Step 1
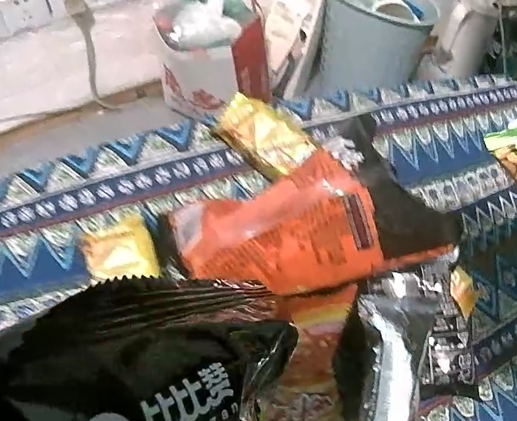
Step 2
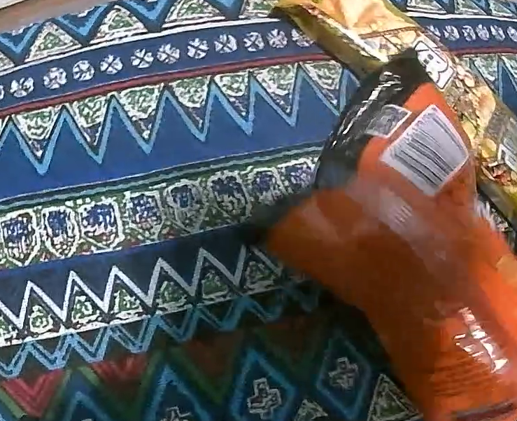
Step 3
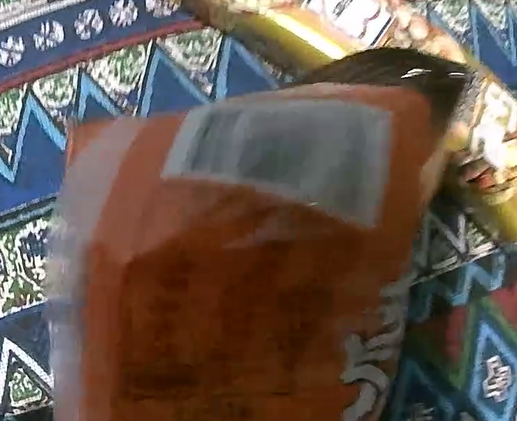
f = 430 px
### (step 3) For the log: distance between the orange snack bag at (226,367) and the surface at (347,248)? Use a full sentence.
The Euclidean distance from the orange snack bag at (226,367) to the surface at (347,248) measures 2.6 cm.

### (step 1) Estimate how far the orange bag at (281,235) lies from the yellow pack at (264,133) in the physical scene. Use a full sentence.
The yellow pack at (264,133) and the orange bag at (281,235) are 11.1 cm apart.

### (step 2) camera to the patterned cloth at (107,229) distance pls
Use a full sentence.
Relative to the camera, the patterned cloth at (107,229) sits at a depth of 17.0 cm.

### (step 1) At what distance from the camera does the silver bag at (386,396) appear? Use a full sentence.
Measured from the camera, the silver bag at (386,396) is 19.4 cm away.

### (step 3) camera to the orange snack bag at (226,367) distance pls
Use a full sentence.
Relative to the camera, the orange snack bag at (226,367) sits at a depth of 6.3 cm.

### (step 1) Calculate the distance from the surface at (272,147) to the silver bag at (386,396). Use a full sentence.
The distance separating the surface at (272,147) and the silver bag at (386,396) is roughly 18.0 cm.

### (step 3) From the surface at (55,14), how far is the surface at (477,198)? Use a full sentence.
The surface at (55,14) and the surface at (477,198) sit about 15.5 cm from each other.

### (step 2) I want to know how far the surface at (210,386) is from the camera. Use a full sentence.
In camera coordinates, the surface at (210,386) has a depth of 15.6 cm.

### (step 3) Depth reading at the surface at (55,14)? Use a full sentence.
The surface at (55,14) has a depth from the camera of 13.4 cm.

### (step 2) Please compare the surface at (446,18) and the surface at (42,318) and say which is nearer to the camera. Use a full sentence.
Of the surface at (446,18) and the surface at (42,318), the one in front from the camera's view is the surface at (42,318).

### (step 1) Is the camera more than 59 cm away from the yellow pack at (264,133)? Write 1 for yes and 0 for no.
0

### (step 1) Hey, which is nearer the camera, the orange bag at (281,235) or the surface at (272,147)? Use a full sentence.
Comparing how far the orange bag at (281,235) and the surface at (272,147) are from the camera, the nearer is the orange bag at (281,235).

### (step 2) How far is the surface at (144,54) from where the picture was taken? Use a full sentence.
Seen from the camera, the surface at (144,54) lies at a depth of 19.9 cm.

